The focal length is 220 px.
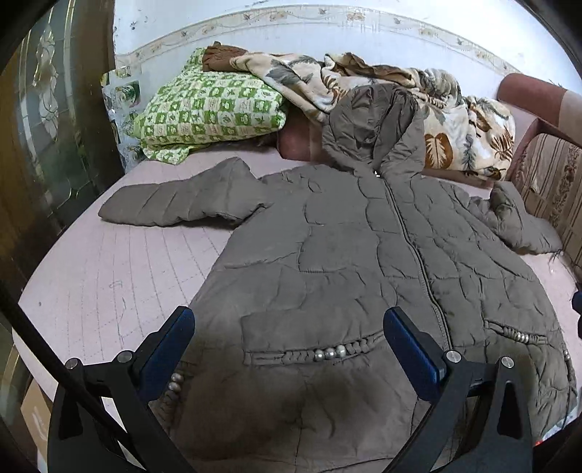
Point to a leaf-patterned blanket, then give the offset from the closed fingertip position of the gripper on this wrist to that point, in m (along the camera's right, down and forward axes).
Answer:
(454, 120), offset (0.515, -0.417, 0.350)

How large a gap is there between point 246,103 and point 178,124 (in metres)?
0.225

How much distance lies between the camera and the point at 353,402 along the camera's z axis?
13.5 cm

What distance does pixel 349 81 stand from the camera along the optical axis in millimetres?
550

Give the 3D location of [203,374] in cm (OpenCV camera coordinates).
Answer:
(-7.4, 11.2, 15.6)

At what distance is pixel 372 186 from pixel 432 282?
0.248 metres

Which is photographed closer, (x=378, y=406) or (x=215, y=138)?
(x=378, y=406)

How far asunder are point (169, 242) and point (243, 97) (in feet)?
1.351

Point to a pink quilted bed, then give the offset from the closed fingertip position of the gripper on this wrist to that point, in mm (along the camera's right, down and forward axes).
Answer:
[108,276], offset (-289, 19, 138)

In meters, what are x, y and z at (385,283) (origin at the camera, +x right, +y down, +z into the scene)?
(0.105, 0.046, 0.229)

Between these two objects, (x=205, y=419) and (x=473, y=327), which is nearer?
(x=205, y=419)

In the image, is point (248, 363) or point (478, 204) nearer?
point (248, 363)

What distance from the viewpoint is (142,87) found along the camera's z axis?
674 mm

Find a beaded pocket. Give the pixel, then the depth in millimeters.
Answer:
[327,353], 172 millimeters

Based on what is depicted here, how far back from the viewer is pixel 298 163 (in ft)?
1.986

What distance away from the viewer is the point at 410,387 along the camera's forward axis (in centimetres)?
13.6

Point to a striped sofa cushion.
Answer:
[549, 181]

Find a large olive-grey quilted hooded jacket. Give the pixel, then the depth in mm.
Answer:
(346,254), 262 mm

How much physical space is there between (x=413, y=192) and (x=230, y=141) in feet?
1.822

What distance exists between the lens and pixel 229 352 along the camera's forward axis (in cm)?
17.4

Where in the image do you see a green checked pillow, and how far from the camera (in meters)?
(211, 108), 0.504 meters

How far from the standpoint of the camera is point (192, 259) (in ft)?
0.987

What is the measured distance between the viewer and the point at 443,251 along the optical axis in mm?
272
